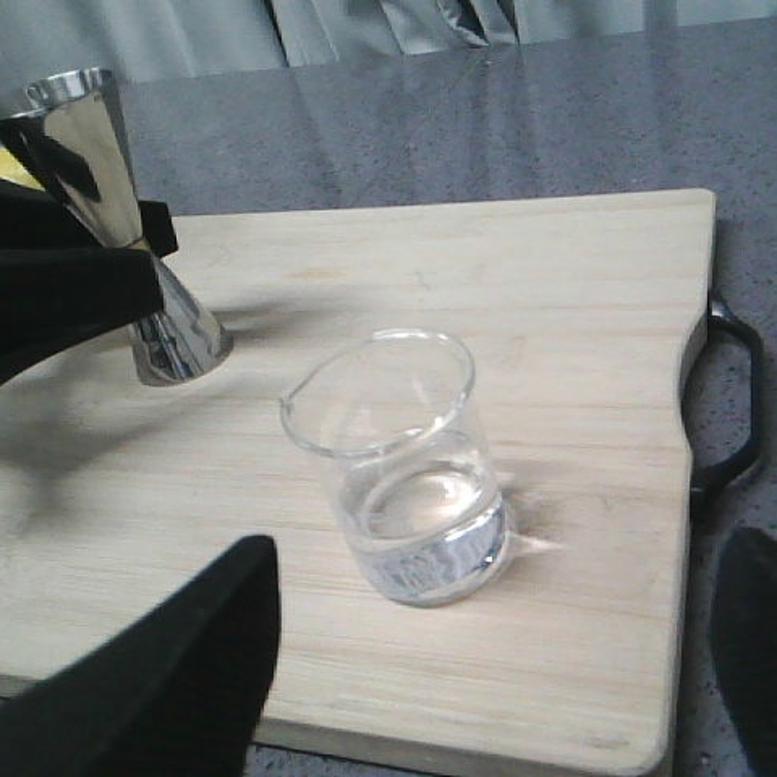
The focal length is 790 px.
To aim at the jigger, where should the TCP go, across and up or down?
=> 14.3 cm to the left and 5.4 cm up
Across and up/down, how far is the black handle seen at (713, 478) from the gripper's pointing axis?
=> 6.3 cm to the right and 4.3 cm down
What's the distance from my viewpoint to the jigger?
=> 25.9 cm
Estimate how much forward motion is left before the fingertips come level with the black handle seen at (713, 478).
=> 11.2 cm
